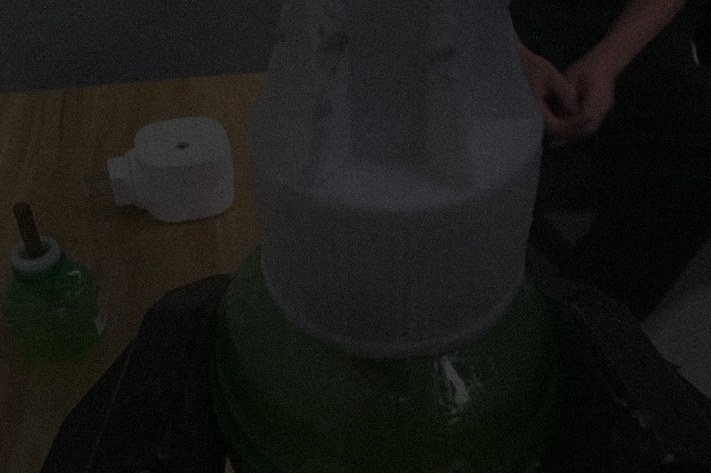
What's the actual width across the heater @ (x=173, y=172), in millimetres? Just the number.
59
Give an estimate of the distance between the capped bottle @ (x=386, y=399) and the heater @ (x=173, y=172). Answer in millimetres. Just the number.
297
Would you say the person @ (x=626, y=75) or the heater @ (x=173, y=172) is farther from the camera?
person
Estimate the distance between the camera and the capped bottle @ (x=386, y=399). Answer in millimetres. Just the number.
63
